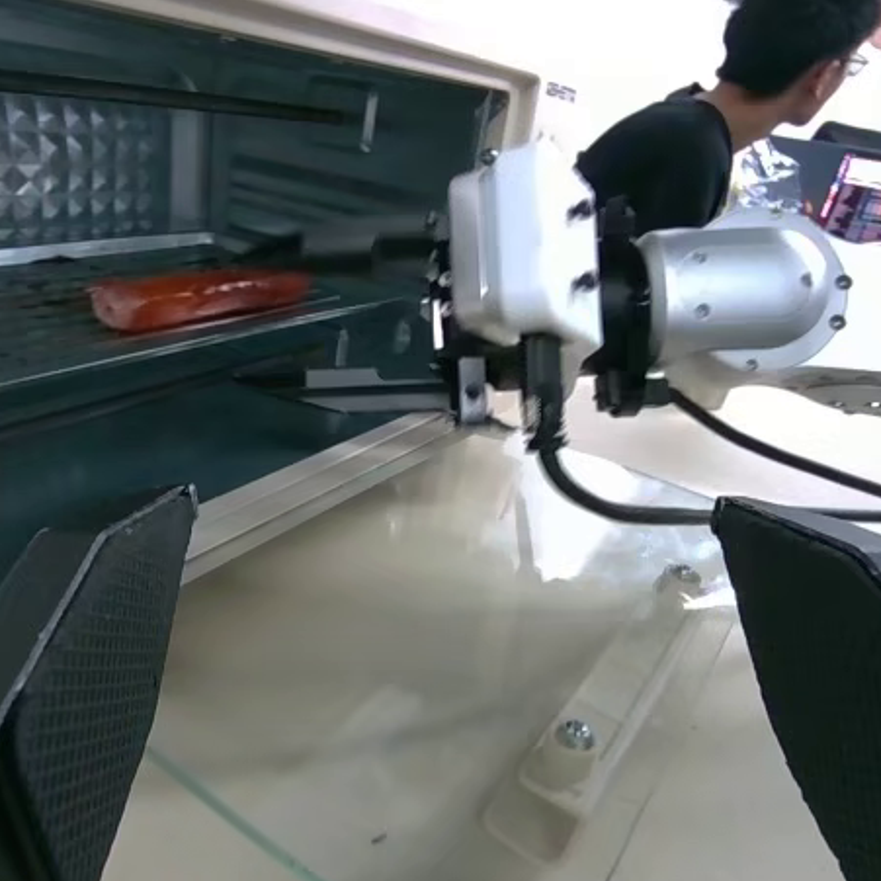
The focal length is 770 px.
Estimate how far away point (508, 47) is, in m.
0.302
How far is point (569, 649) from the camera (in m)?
0.286
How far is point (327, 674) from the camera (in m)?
0.260
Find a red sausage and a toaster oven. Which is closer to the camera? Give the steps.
Red sausage: at (157, 303), depth ≈ 31.9 cm
Toaster oven: at (0, 153), depth ≈ 37.2 cm
Compare the depths: 31.9 < 37.2
Answer: red sausage
